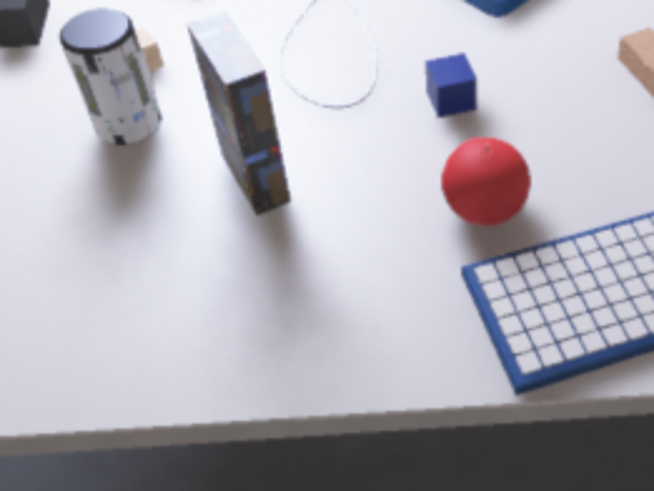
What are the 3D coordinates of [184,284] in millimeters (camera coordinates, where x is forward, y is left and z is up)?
(876, 121, -33)

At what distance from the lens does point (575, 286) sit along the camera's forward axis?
811mm

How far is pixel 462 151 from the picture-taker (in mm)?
847

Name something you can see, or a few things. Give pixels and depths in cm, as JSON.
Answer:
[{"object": "keyboard", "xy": [642, 284], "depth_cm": 80.1}, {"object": "box", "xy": [652, 63], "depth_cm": 95.2}, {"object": "can", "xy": [111, 76], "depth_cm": 92.2}, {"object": "cube", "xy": [452, 86], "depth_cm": 94.7}]

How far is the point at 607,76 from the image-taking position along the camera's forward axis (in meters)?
0.992

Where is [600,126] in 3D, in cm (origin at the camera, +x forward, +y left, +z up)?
(94.7, -27.3, 11.9)

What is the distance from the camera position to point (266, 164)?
875 millimetres

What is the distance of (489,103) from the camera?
0.982 metres

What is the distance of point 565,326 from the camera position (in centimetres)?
78.3

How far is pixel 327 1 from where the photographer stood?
1.114 m

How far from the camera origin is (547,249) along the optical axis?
835mm
